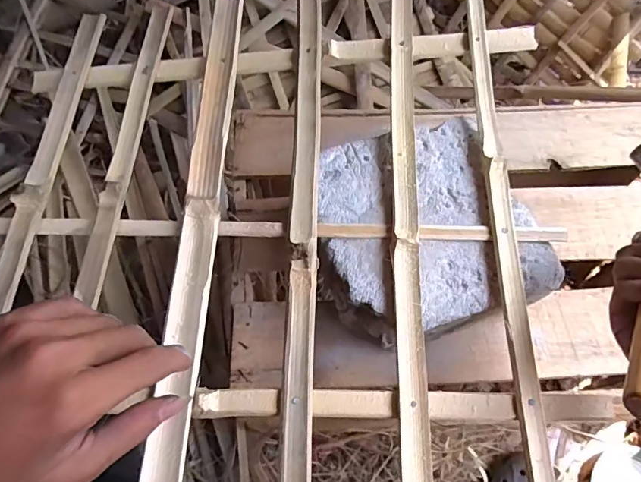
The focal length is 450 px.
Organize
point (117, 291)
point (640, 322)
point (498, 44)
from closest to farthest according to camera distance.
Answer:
point (640, 322)
point (498, 44)
point (117, 291)

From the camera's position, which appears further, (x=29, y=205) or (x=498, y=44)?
(x=498, y=44)

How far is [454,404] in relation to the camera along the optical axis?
1.111 feet

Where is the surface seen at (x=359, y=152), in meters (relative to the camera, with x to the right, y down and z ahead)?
(0.037, -0.084, 0.441)

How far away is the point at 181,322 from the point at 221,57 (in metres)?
0.281

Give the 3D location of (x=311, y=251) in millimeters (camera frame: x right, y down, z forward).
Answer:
(-7, 10, 382)

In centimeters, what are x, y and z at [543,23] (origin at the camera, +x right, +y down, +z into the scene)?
(45.2, -43.7, 93.8)

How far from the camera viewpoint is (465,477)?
697 millimetres

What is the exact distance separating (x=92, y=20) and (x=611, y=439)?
3.092ft

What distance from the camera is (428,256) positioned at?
1.290 ft

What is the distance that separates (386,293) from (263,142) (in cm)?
28.7

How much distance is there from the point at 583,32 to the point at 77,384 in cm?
106.0

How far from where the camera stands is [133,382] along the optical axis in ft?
0.725

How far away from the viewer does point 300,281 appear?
1.215 feet

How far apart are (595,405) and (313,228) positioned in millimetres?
263

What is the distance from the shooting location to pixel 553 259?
39.4 centimetres

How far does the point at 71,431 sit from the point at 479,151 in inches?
15.58

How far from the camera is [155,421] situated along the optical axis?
24.0 centimetres

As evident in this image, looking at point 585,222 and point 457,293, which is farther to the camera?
point 585,222

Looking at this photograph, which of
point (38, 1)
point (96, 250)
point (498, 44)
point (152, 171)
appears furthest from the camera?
point (38, 1)

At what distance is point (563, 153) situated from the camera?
21.92 inches

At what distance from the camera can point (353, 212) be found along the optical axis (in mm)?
412

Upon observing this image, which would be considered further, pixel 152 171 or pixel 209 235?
pixel 152 171
